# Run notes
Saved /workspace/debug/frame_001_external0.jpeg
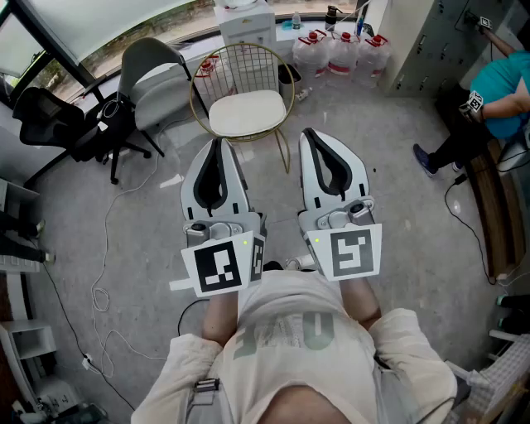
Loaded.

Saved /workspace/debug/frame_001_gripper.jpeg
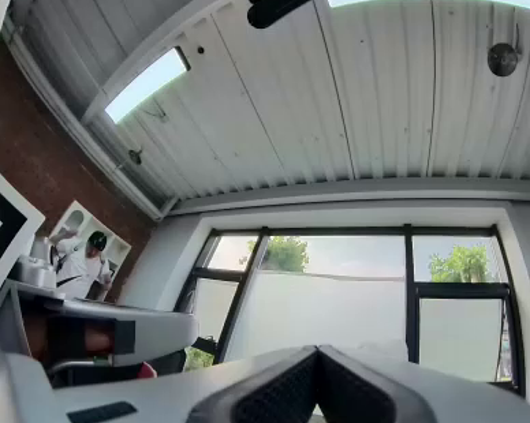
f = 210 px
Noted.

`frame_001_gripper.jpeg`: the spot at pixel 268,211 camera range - 2.39 m
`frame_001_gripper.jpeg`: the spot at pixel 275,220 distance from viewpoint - 2.46 m
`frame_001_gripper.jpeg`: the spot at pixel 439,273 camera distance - 1.32 m
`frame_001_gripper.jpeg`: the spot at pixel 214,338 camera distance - 2.03 m
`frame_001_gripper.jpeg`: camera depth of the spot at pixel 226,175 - 2.60 m
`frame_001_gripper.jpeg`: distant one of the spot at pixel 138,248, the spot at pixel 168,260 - the spot at pixel 138,248
